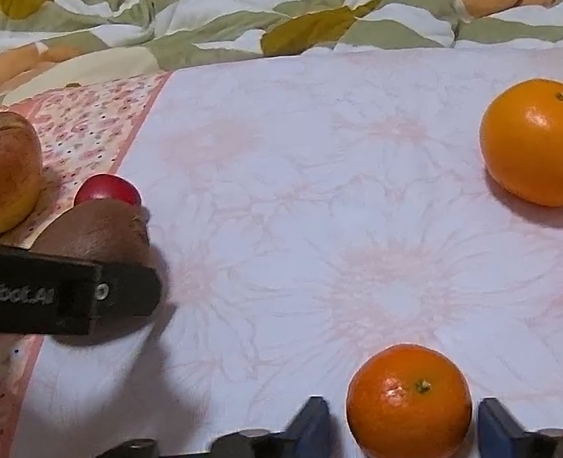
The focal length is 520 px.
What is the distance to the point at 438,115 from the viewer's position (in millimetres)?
268

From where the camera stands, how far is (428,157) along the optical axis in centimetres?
24.5

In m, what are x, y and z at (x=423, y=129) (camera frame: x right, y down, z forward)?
(0.071, -0.052, 0.261)

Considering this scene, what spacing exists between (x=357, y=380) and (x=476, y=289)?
0.078 metres

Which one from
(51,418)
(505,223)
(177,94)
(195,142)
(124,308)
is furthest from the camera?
(177,94)

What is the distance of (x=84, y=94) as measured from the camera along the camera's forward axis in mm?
371

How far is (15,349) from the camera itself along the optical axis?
8.47 inches

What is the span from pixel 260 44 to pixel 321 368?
646mm

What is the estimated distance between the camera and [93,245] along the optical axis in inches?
7.65

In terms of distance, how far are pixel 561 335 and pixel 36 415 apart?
0.207 metres

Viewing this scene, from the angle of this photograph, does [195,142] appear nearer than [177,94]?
Yes

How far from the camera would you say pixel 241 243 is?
230 mm

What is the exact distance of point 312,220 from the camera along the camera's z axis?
0.757ft

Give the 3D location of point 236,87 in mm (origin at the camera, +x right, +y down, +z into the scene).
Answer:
(-31, -89, 326)

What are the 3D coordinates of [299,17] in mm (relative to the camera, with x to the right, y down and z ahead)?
(15, -326, 771)

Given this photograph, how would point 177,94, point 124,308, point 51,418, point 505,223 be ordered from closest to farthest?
point 124,308 < point 51,418 < point 505,223 < point 177,94

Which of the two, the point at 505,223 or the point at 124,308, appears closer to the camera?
the point at 124,308

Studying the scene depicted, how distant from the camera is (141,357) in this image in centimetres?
19.9

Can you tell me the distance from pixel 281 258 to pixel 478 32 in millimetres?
660

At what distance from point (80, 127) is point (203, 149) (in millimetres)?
111

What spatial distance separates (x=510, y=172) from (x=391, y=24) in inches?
20.13

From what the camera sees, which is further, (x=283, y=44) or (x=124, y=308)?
(x=283, y=44)

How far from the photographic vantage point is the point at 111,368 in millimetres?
198
